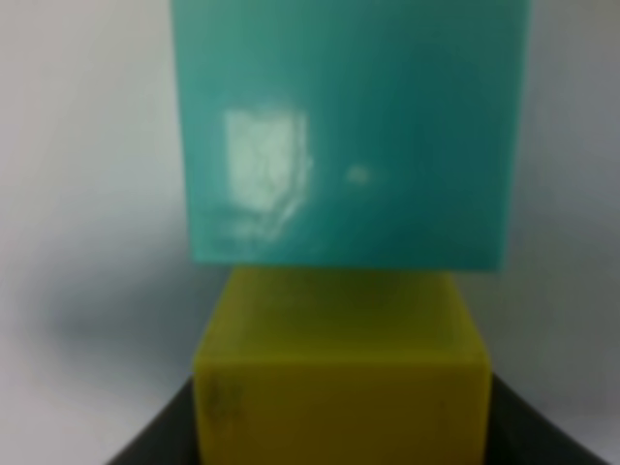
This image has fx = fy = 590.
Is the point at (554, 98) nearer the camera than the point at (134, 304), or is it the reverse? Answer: the point at (554, 98)
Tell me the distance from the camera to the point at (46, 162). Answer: 117 millimetres
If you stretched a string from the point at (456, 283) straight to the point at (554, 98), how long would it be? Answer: 38 millimetres
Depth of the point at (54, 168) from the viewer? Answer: 117 millimetres
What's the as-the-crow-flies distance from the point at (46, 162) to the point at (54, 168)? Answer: 2 millimetres
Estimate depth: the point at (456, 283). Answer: 116 millimetres
